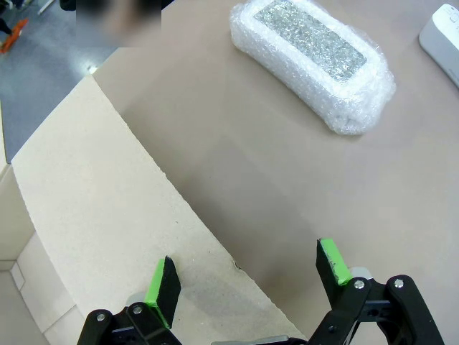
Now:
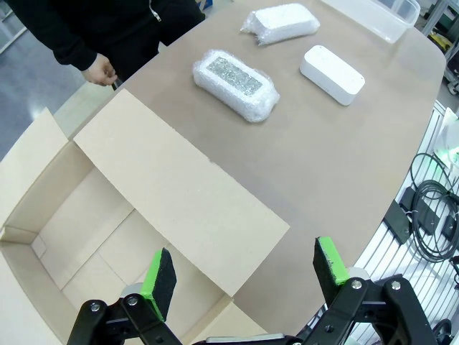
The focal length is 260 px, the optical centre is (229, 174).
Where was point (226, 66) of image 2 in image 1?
[293, 15]
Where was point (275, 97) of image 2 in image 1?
[389, 89]
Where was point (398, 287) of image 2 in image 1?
on the gripper
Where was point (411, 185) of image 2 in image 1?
out of view
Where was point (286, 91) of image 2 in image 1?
[402, 76]
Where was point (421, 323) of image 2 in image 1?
on the gripper
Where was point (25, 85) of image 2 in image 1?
[65, 43]
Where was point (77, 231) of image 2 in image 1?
[53, 273]
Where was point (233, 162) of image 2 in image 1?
[294, 211]
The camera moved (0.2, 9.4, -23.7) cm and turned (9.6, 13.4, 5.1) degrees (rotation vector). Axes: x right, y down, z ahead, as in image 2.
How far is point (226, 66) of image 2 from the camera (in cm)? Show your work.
In image 1: (293, 15)
Lens distortion: too large to triangulate
Depth by eye ~ 47.2 cm
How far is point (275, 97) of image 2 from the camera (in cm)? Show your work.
In image 1: (389, 89)
Lens distortion: too large to triangulate
Depth by eye ~ 46.9 cm
